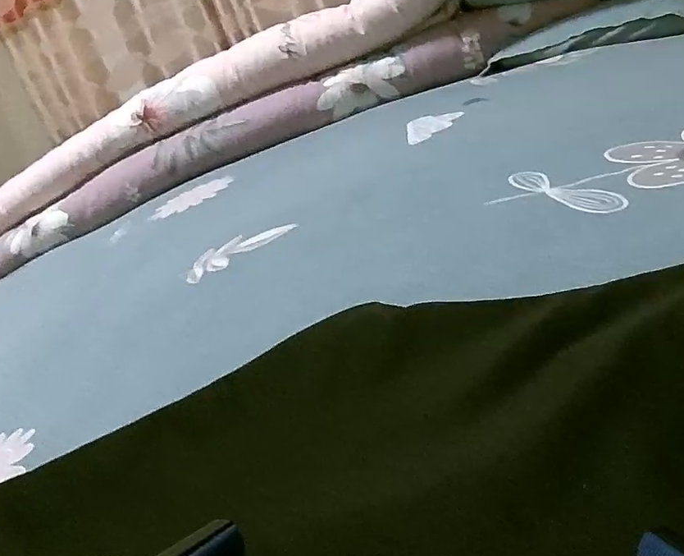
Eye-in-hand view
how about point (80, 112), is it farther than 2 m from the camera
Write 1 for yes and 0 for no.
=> 1
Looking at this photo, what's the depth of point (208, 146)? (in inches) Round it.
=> 44 in from the camera.
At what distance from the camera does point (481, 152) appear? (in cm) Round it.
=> Its depth is about 53 cm.
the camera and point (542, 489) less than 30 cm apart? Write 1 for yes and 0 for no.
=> 1
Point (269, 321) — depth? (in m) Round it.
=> Looks like 0.38 m.
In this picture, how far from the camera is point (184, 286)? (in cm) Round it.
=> I'd say 52 cm.
